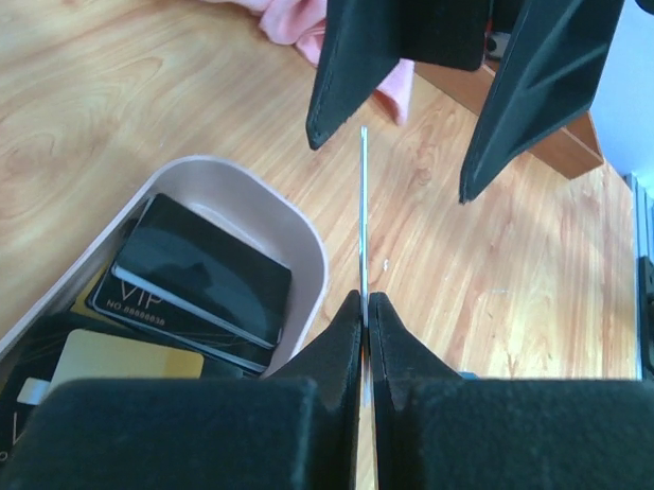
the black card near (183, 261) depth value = 0.22 metres.
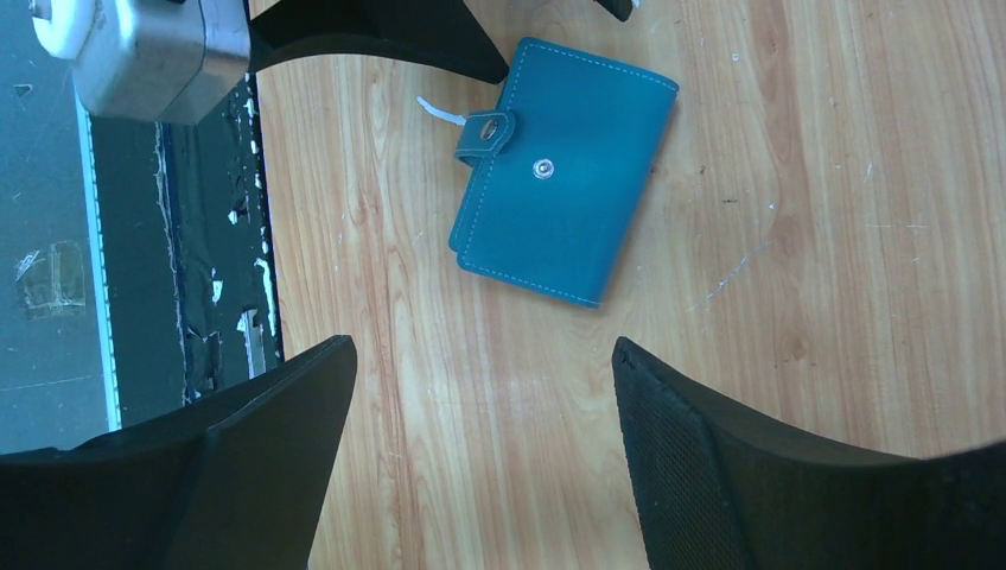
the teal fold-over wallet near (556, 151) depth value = 0.22 metres.
